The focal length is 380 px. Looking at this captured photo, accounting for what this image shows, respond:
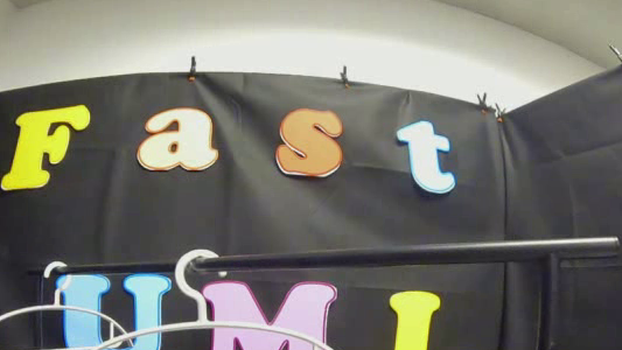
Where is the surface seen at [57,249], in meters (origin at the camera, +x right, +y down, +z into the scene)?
(-0.690, 0.192, 0.836)

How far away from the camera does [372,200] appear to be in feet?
3.719

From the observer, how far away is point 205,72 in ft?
4.028

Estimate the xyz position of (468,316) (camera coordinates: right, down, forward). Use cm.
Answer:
(51.4, 46.5, 102.5)

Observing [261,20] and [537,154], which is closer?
[537,154]

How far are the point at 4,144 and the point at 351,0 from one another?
5.636 feet

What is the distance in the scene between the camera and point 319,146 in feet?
3.863

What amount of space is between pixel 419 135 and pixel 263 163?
0.578 meters

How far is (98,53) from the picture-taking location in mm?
1357

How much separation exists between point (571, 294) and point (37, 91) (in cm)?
186.5

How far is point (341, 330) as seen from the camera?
0.917 meters

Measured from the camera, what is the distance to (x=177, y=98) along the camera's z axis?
1.146 m

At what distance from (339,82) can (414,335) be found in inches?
39.63

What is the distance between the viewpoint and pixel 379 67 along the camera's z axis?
5.119ft

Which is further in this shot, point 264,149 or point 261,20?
point 261,20

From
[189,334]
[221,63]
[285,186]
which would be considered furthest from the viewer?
[221,63]

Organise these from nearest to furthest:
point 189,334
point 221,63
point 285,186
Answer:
point 189,334, point 285,186, point 221,63

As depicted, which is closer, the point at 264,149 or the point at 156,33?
the point at 264,149

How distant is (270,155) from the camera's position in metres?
1.126

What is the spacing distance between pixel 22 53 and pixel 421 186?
1.798 m

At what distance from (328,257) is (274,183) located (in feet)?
2.507

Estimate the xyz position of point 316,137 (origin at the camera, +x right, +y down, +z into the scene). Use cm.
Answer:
(2.1, -13.9, 119.2)

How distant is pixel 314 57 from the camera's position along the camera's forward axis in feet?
4.963
